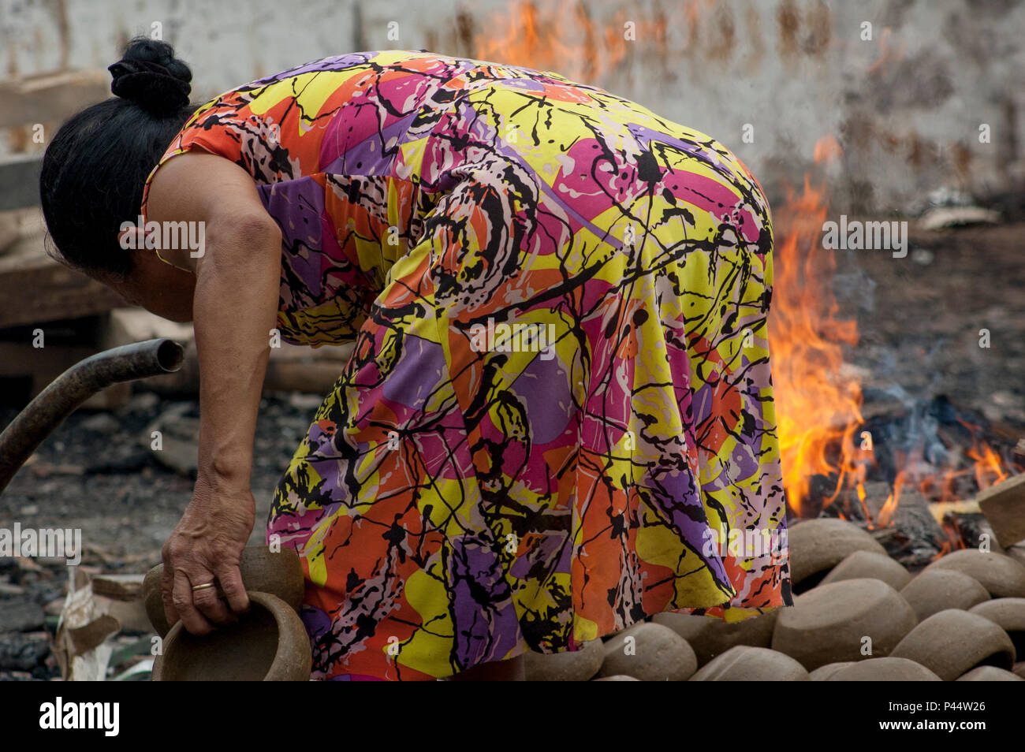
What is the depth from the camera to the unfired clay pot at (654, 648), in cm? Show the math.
Opposite edges: (604, 648), (695, 654)
Physical span across the line of sight ≈ 26.5 cm
Apparent span = √((695 − 604)² + (654 − 648)²) = 91 px
Focal length ≈ 1010 px
Distance from the camera = focal length × physical span / apparent span = 1010 × 26.5 / 91 = 294.1 cm
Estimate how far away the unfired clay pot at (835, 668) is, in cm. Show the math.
Opposite edges: (810, 680), (853, 661)
Physical span across the line of sight ≈ 12.6 cm
Apparent span = √((853 − 810)² + (680 − 661)²) = 47 px
Distance from the camera = focal length × physical span / apparent span = 1010 × 12.6 / 47 = 270.8 cm
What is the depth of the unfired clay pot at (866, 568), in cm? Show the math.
Opposite edges: (830, 570), (912, 577)
Physical span across the line of sight ≈ 26.5 cm
Apparent span = √((912 − 830)² + (577 − 570)²) = 82 px
Distance from the camera = focal length × physical span / apparent span = 1010 × 26.5 / 82 = 326.4 cm
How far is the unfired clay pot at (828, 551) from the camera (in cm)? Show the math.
Opposite edges: (792, 586), (882, 546)
Physical span across the line of sight ≈ 33.5 cm
Apparent span = √((882 − 792)² + (586 − 546)²) = 98 px
Distance from the camera = focal length × physical span / apparent span = 1010 × 33.5 / 98 = 345.3 cm
